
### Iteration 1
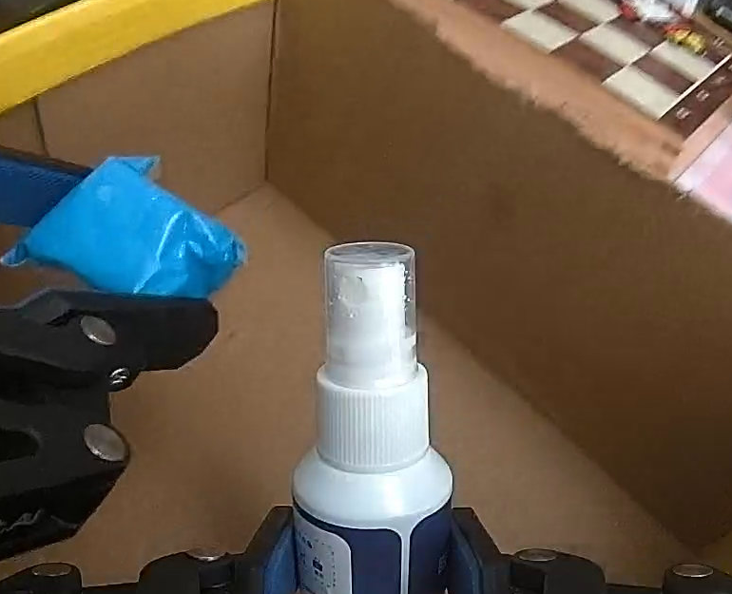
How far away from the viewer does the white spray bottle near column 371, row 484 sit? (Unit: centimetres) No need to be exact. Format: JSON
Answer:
{"value_cm": 12}
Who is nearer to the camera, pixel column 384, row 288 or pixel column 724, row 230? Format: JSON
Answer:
{"value": "pixel column 384, row 288"}
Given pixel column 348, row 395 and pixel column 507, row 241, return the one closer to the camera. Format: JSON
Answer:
{"value": "pixel column 348, row 395"}
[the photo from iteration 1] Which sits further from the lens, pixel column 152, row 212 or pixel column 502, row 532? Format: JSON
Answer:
{"value": "pixel column 502, row 532"}

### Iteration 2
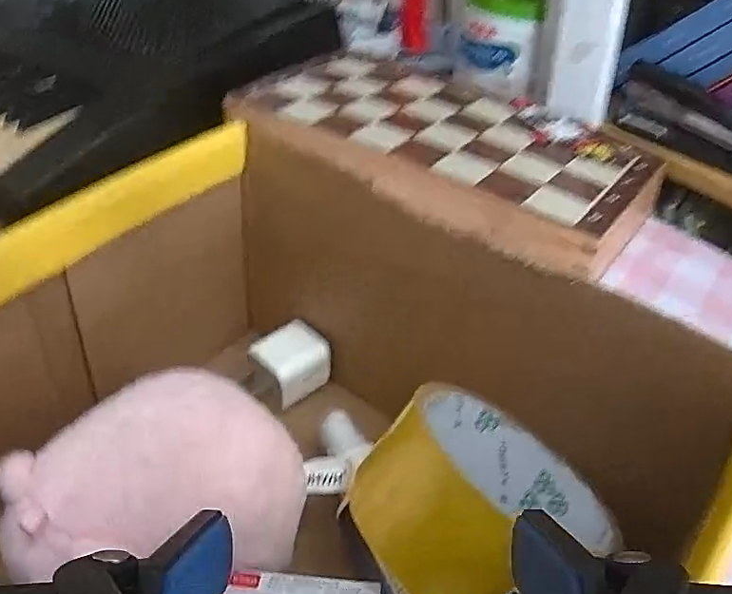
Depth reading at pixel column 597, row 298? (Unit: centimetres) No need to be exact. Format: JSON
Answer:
{"value_cm": 22}
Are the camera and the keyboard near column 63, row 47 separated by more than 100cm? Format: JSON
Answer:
{"value": false}
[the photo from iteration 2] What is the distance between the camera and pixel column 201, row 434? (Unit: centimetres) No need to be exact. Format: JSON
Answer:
{"value_cm": 21}
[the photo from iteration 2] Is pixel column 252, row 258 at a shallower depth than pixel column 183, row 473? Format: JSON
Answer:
{"value": false}

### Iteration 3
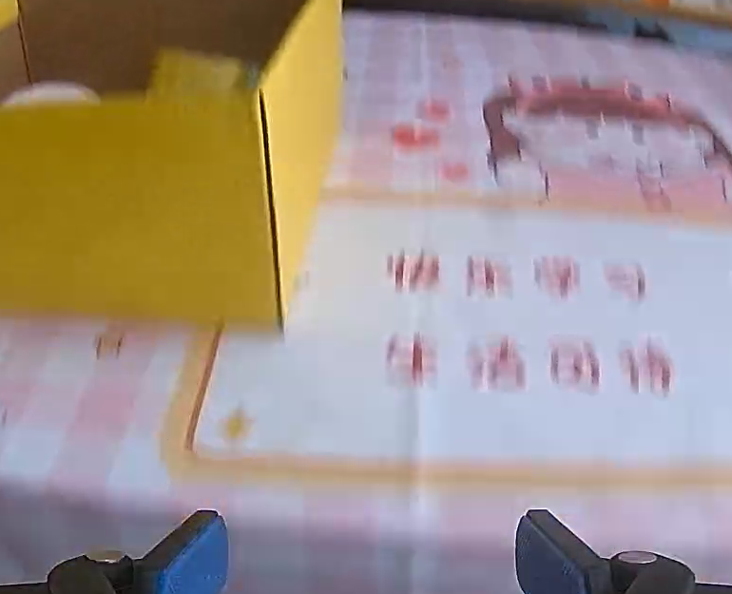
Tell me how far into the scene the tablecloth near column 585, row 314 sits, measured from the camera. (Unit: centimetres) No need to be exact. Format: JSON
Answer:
{"value_cm": 34}
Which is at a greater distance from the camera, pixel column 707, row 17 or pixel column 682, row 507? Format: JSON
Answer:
{"value": "pixel column 707, row 17"}
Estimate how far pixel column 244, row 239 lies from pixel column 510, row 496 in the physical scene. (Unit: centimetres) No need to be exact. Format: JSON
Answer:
{"value_cm": 15}
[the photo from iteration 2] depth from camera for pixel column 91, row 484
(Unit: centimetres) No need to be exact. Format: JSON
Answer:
{"value_cm": 19}
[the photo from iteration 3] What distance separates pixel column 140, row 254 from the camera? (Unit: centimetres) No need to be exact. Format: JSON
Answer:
{"value_cm": 30}
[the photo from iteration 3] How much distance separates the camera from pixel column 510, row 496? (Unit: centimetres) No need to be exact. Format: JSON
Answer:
{"value_cm": 26}
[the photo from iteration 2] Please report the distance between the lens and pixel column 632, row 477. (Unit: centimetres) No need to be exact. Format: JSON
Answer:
{"value_cm": 23}
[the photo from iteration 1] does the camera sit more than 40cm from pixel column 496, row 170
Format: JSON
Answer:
{"value": false}
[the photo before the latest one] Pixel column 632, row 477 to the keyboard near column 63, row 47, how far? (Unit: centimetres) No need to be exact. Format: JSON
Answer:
{"value_cm": 62}
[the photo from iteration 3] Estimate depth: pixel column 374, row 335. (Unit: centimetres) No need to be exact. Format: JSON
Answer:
{"value_cm": 32}
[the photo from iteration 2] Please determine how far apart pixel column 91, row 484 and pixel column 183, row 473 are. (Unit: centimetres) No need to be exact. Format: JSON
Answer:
{"value_cm": 3}
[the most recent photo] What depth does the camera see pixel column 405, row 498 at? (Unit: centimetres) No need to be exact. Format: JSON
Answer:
{"value_cm": 26}
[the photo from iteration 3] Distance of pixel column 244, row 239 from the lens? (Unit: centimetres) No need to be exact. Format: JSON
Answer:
{"value_cm": 29}
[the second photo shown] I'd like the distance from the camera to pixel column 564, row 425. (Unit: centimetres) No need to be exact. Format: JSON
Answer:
{"value_cm": 25}
